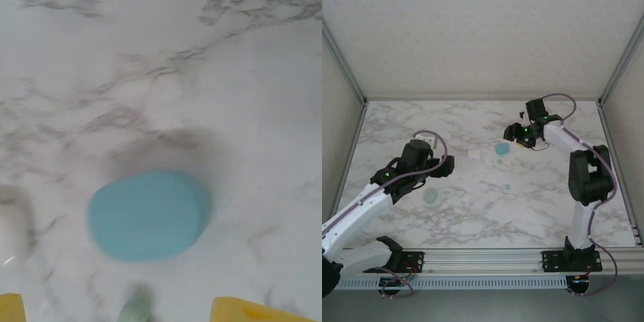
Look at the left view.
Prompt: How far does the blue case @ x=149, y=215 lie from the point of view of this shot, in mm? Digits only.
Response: 157

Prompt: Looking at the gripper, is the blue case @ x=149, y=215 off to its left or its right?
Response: right

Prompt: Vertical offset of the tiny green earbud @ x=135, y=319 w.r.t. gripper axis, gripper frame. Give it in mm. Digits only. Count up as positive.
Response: -76

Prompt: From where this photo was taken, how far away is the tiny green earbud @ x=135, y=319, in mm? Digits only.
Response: 184

